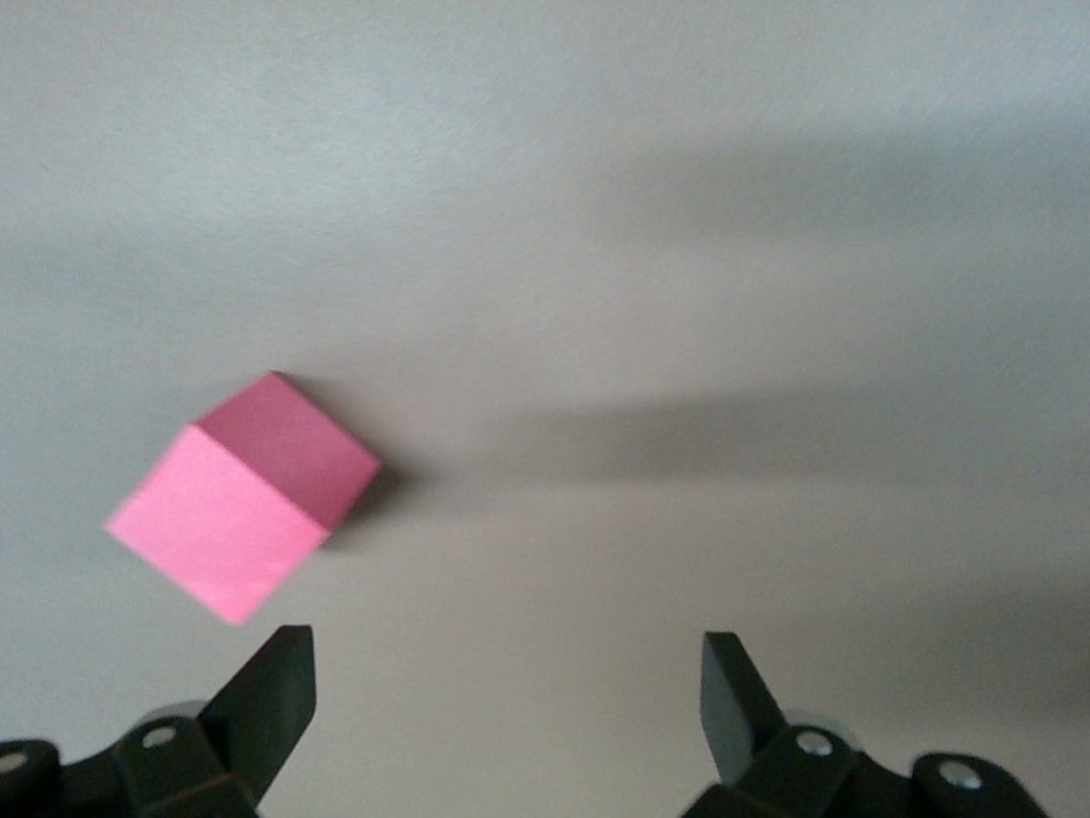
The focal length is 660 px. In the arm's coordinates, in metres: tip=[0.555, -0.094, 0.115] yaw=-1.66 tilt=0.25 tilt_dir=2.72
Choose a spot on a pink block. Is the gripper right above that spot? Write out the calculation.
Pink block: at (244, 496)
Where the gripper would land: (548, 471)
Offset right in the image ≈ -0.102 m
Offset up in the image ≈ 0.014 m, ignoring height (the point only appears below the landing spot because of the viewpoint)
Image right, in the arm's axes = (cos(yaw), sin(yaw)) = (cos(-1.66), sin(-1.66)) = (-0.089, -0.996)
Image up, in the arm's axes = (-sin(yaw), cos(yaw)) = (0.996, -0.089)
Move = offset right × image right + offset up × image up = -0.102 × (-0.089, -0.996) + 0.014 × (0.996, -0.089) = (0.023, 0.100) m
Target = tip + move = (0.555, -0.094) + (0.023, 0.100) = (0.578, 0.006) m
Length of the move = √(0.023² + 0.100²) = 0.103 m
Lined up (within 0.02 m)? 0.103 ≥ 0.02, so no
